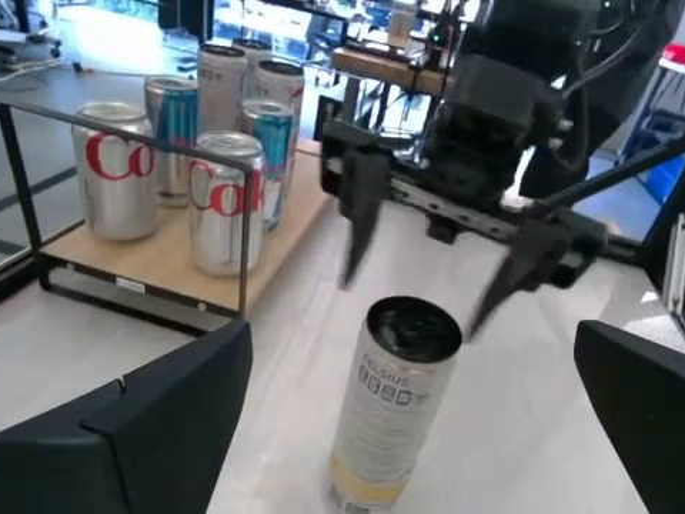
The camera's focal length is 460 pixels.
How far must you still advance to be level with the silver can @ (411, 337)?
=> about 12.0 cm
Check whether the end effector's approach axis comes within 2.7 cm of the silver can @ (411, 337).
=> nope
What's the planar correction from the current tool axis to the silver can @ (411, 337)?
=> right: 1.0 cm, down: 6.6 cm
